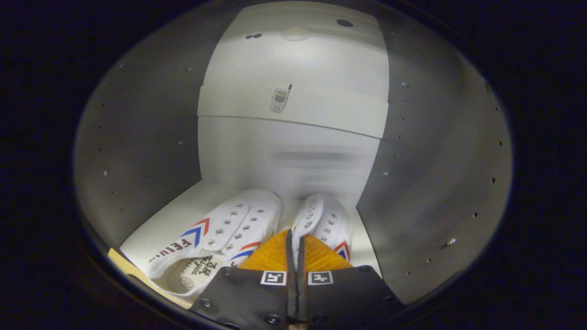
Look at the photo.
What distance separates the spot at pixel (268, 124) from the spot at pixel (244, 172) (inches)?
4.4 inches.
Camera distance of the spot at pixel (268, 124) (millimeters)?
231 millimeters.
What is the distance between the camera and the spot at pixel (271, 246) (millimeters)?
109 millimeters.
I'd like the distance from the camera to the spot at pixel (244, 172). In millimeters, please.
272 millimeters.
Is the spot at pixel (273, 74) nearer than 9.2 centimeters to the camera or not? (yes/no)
No.
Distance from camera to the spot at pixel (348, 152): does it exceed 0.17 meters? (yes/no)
Yes.
